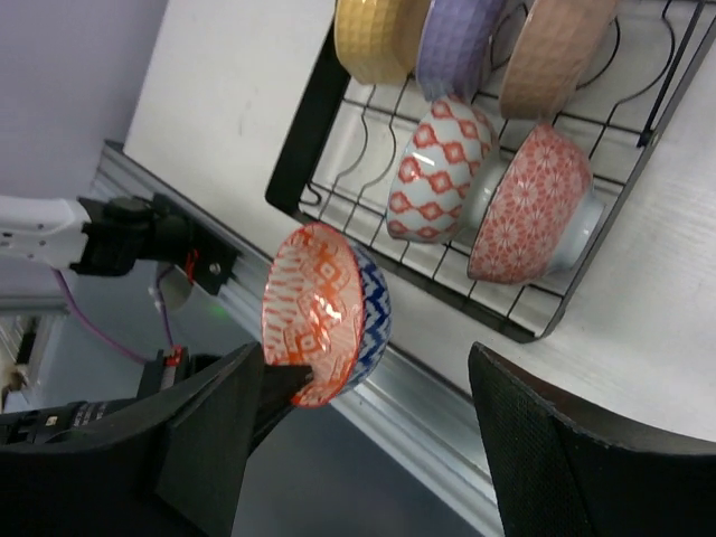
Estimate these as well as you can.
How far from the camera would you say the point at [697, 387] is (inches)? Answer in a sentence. The depth at the point at [697, 387] is 11.5 in.
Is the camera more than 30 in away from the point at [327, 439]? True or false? false
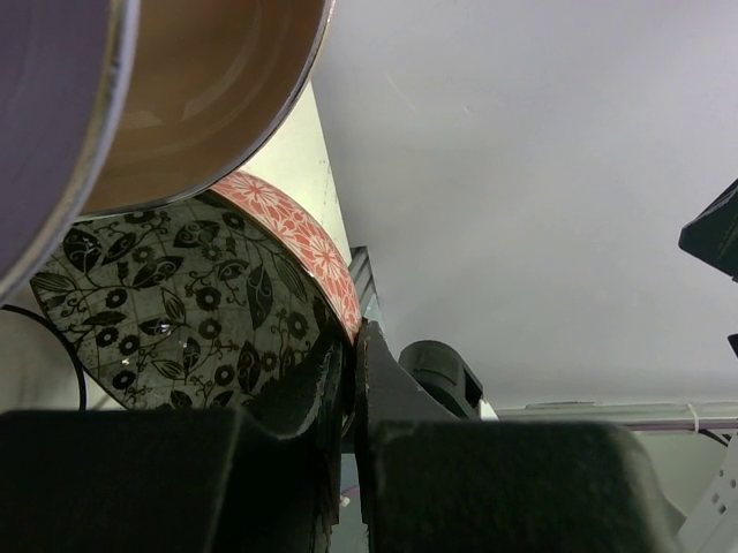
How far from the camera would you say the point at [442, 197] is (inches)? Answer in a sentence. The depth at the point at [442, 197] is 23.6 in.
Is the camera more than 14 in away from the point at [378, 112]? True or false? true
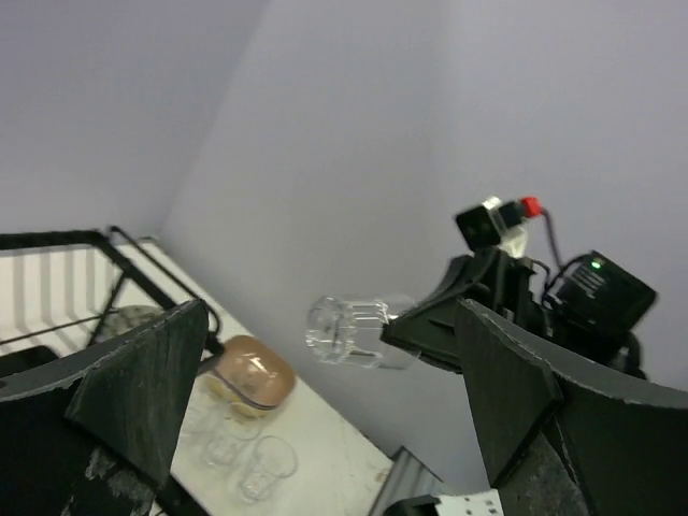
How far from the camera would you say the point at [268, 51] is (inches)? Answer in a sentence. The depth at the point at [268, 51] is 32.4 in.
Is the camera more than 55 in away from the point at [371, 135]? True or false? false
